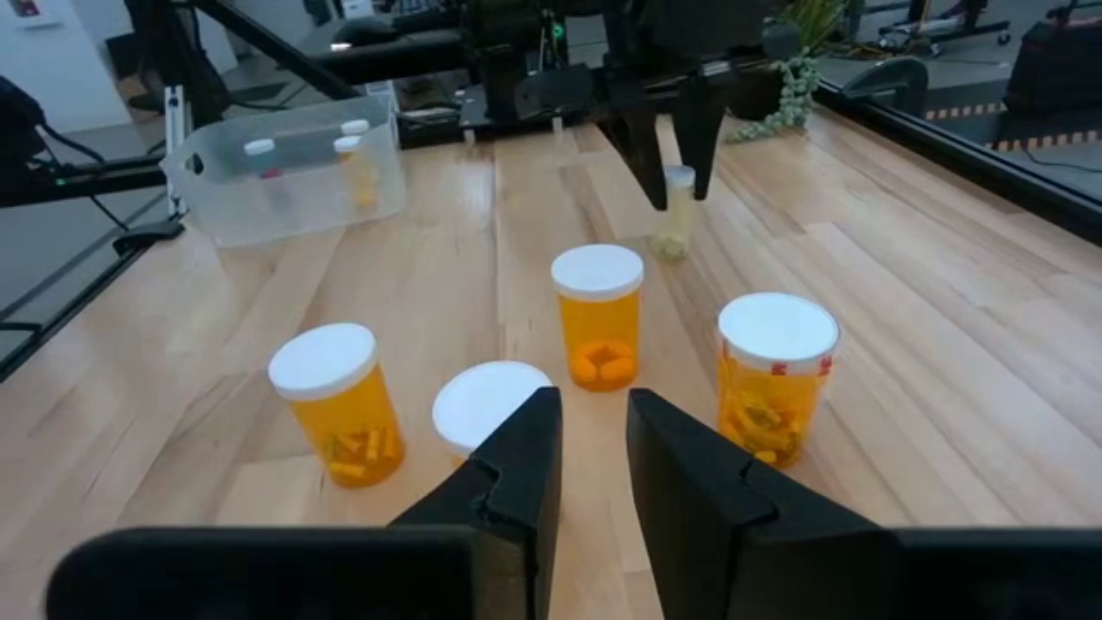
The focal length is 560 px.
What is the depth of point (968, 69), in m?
3.746
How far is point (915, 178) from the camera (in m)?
0.482
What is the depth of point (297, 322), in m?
0.390
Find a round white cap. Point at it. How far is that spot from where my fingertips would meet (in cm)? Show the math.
Where the fingertips would meet: pixel (598, 408), depth ≈ 10.9 cm
Round white cap: pixel (779, 329), depth ≈ 21.9 cm
Forward = object depth - fingertip depth = 21.9 - 10.9 = 11.0 cm
Right of the fingertips ≈ 8.2 cm
Down from the fingertips ≈ -1.2 cm
Straight-line distance = sqrt(forward^2 + right^2 + down^2) = sqrt(11.0^2 + 8.2^2 + (-1.2)^2) = 13.8 cm
